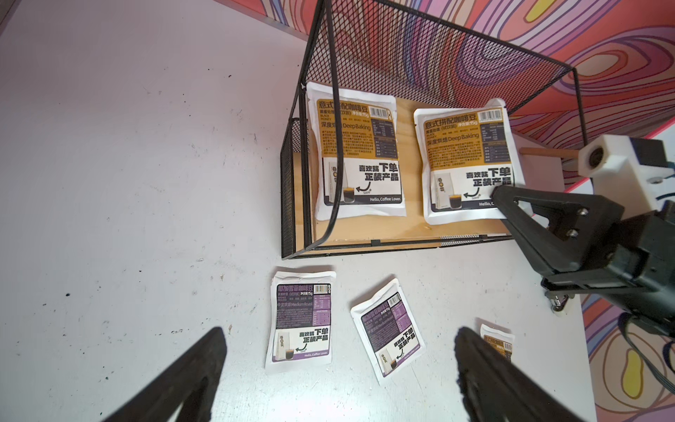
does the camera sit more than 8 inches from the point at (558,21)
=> yes
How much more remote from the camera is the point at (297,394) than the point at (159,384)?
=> 10.1 inches
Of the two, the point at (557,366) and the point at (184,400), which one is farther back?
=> the point at (557,366)
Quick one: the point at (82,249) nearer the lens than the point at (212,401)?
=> no
